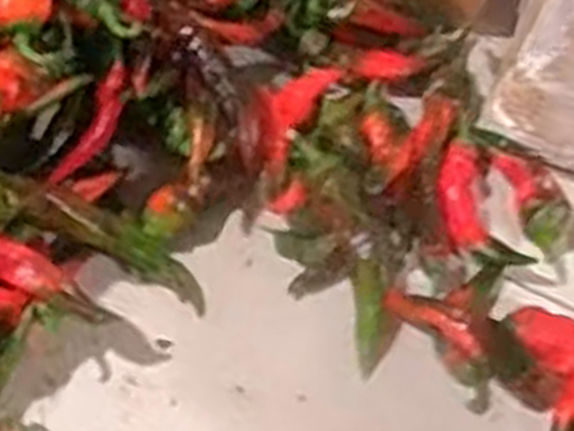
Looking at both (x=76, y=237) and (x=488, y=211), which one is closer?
(x=76, y=237)

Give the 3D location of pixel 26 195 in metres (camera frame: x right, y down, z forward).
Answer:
(-0.138, -0.011, 0.568)

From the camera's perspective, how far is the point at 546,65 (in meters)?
0.62

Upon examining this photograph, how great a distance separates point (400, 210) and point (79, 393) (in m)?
0.22

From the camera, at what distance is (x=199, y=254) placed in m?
0.65

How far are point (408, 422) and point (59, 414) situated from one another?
193mm

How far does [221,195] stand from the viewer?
64.0cm

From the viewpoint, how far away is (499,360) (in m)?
0.63

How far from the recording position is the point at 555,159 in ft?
2.23

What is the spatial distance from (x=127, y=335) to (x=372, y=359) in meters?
0.14

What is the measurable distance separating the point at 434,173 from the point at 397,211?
3.2cm

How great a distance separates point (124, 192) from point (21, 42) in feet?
0.41

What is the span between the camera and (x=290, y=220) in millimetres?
660

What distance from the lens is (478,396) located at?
2.040 ft

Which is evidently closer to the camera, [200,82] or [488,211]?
[200,82]

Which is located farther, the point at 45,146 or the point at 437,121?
the point at 437,121

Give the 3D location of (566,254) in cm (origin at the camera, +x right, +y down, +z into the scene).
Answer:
(16.8, 2.4, 67.9)

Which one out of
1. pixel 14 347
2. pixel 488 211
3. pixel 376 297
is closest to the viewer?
pixel 14 347

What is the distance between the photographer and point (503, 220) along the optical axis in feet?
2.25

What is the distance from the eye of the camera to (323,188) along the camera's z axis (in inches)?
24.55

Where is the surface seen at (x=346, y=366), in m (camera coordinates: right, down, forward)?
(0.033, 0.086, 0.625)

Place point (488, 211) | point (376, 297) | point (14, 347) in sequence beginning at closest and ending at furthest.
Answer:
point (14, 347) < point (376, 297) < point (488, 211)

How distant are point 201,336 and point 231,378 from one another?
0.03m
